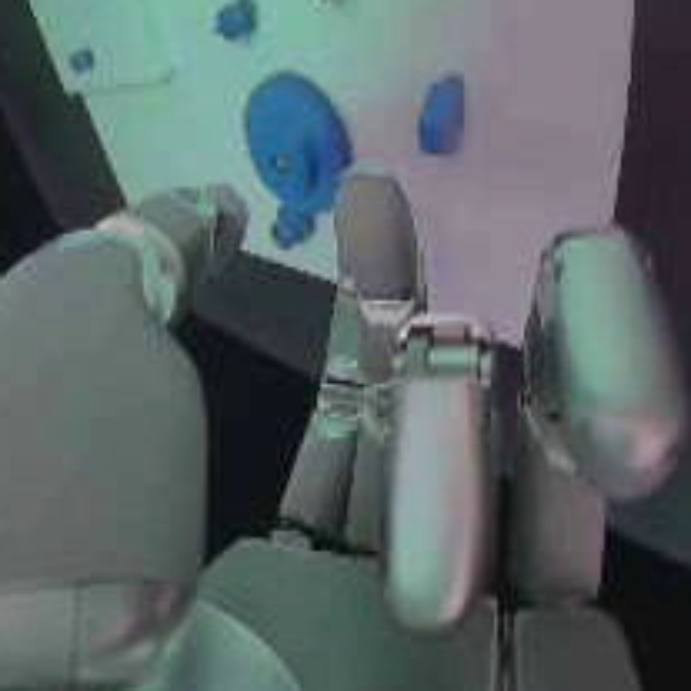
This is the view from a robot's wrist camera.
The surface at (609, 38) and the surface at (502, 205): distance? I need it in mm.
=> Estimated: 69 mm.
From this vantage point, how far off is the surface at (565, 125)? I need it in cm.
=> The camera is 14.0 cm from the surface at (565, 125).
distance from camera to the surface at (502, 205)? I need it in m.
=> Approximately 0.174 m.
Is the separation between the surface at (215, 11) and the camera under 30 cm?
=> yep
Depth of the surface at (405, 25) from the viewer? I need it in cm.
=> Maybe 14.9 cm.
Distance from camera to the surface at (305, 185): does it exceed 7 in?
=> yep
